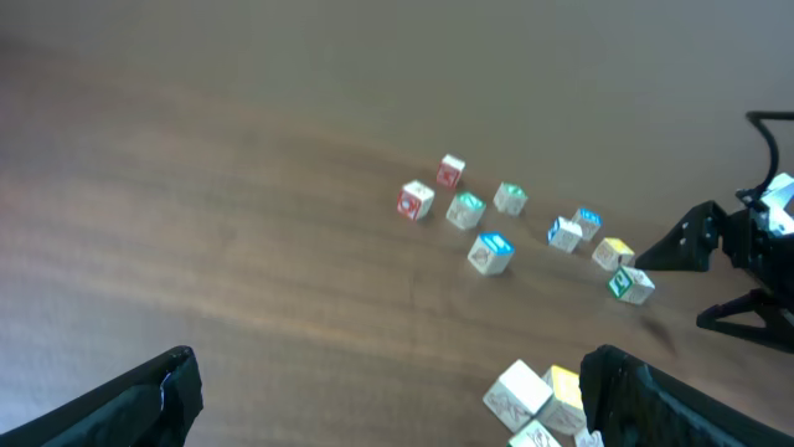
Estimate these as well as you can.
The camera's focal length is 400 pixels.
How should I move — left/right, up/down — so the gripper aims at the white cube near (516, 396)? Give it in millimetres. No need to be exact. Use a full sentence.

Lining up the fingers on the white cube near (516, 396) means moving them 78 mm to the right and 145 mm down.

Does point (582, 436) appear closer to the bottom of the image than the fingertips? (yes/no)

Yes.

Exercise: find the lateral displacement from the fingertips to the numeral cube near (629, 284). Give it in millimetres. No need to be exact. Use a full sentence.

Measured left/right from the fingertips, the numeral cube near (629, 284) sits 257 mm to the right.

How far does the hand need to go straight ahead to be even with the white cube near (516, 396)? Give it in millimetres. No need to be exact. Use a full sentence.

The forward distance from the fingertips along the gripper's axis to the white cube near (516, 396) is 116 mm.

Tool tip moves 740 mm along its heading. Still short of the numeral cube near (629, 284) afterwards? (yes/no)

no

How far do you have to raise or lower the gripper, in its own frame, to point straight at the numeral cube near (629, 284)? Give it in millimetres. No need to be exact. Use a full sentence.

The up/down move of the end effector in its own frame that lines it up with the numeral cube near (629, 284) is 184 mm down.

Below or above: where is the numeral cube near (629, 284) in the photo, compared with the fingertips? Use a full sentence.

The numeral cube near (629, 284) appears above the fingertips in the photo.

